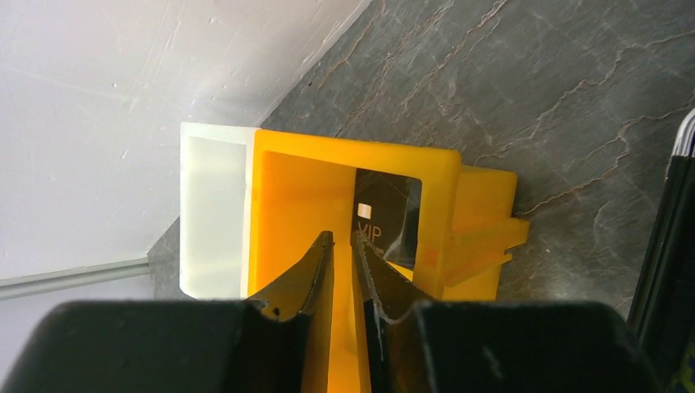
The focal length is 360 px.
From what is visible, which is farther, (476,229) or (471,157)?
(471,157)

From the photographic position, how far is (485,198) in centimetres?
14.4

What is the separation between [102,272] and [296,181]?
2.194 feet

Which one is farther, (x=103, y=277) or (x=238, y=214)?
(x=103, y=277)

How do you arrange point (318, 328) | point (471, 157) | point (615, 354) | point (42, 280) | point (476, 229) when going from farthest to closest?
1. point (42, 280)
2. point (471, 157)
3. point (476, 229)
4. point (318, 328)
5. point (615, 354)

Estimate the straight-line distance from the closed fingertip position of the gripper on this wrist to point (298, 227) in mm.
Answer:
66

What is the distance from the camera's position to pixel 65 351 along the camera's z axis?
3.1 centimetres

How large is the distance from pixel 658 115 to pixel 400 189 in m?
0.116

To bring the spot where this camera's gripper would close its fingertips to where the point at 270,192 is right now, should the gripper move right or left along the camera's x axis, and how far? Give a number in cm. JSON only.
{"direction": "left", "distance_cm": 4.0}

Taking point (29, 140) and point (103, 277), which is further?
point (103, 277)

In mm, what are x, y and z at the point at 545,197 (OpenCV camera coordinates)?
(91, 0, 161)

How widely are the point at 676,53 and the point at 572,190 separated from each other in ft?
0.194

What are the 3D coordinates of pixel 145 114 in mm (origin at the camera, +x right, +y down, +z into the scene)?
(-163, -68, 285)

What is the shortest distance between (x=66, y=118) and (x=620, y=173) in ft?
1.129

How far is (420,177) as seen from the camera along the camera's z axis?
0.384ft

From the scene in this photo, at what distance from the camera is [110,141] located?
0.306 m

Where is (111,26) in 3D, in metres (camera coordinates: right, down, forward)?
(-0.134, -0.098, 0.200)

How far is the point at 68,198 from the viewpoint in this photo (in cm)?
38.0

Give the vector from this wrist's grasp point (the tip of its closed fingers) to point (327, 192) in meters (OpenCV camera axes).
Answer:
(-0.010, -0.020, 0.066)

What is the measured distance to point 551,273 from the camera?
0.526 ft

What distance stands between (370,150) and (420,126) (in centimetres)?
8.6

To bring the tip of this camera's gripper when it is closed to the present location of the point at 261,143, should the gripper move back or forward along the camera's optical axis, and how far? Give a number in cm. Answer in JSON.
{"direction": "forward", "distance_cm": 3.7}

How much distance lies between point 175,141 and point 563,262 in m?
0.326

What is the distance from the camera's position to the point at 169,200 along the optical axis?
1.529 ft

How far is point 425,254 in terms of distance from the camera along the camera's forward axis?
116mm

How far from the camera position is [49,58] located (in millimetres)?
209

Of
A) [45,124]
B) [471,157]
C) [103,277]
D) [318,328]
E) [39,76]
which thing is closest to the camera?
[318,328]
